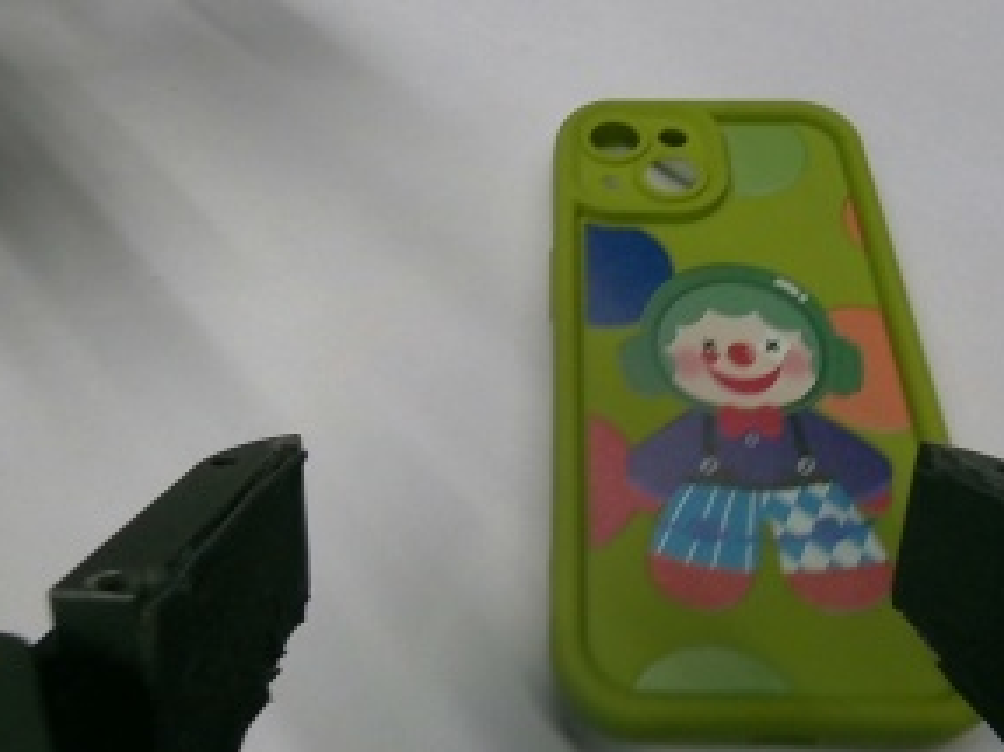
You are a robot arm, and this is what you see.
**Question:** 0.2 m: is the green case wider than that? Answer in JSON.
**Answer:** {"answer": false}

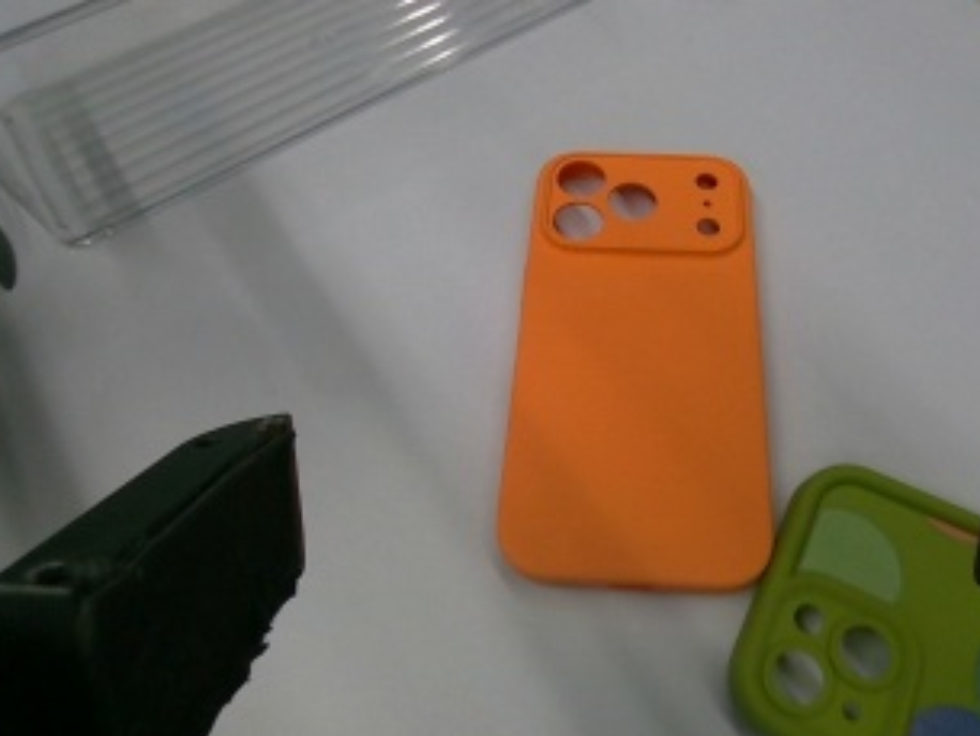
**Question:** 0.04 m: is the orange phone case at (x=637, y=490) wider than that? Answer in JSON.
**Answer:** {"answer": true}

